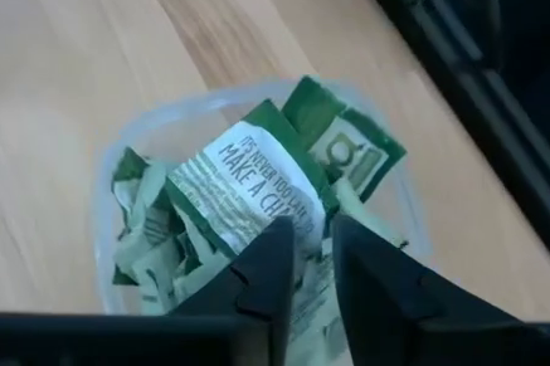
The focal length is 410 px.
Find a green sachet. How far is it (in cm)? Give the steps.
Position in the image: (350, 145)
Edge pixels: (290, 97), (384, 174)
Size in the image = sqrt((384 - 290)**2 + (174 - 97)**2) = 122 px
Actual size ~ 3.3 cm
Distance = focal length * actual size / size in the image = 410 * 3.3 / 122 = 11.1 cm
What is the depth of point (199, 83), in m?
0.177
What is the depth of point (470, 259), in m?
0.170
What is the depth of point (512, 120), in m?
0.188
